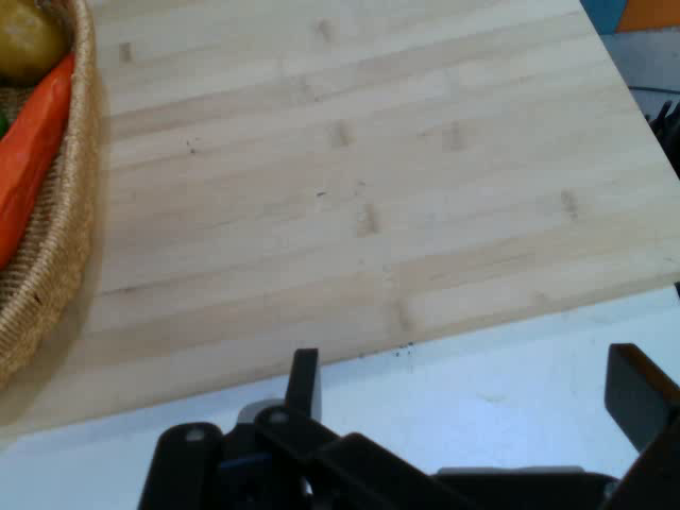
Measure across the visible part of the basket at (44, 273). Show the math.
Physical size ~ 20.8 cm
Opposite edges: (21, 366), (94, 35)
Apparent size = sqrt((94 - 21)**2 + (366 - 35)**2) = 339 px
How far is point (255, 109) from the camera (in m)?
0.47
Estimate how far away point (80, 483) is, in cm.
36.1
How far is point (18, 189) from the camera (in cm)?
40.7
